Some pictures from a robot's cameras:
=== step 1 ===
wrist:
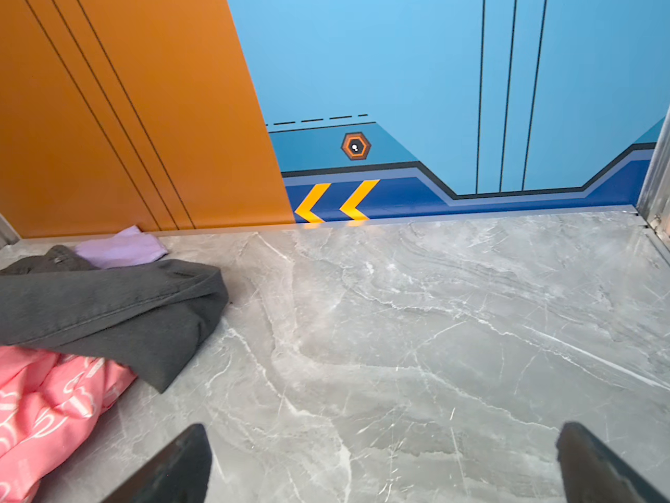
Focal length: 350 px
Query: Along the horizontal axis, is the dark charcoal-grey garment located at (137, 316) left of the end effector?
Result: Yes.
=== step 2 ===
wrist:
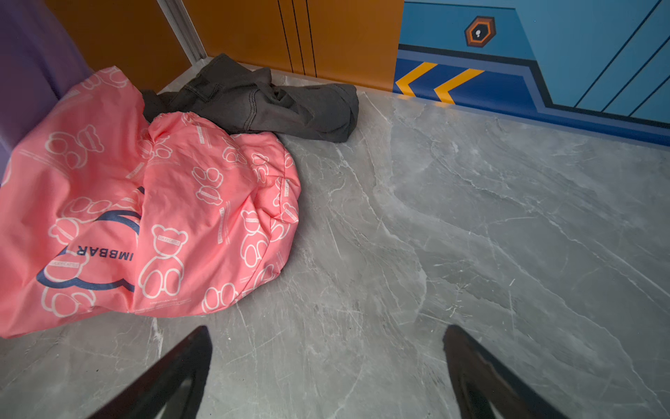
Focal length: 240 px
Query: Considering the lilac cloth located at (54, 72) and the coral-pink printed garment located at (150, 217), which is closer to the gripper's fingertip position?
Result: The coral-pink printed garment.
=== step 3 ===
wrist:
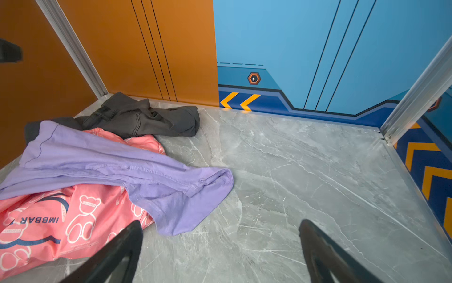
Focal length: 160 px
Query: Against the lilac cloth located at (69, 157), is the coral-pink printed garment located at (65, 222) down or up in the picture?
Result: Down.
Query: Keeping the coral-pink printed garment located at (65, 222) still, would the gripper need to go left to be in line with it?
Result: Yes.
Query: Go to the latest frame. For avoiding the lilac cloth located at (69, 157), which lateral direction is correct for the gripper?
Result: Right.
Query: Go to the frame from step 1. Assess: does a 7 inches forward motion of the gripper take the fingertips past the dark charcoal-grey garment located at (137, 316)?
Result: No.
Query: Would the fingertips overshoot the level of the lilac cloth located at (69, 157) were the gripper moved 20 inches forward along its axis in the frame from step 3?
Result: Yes.
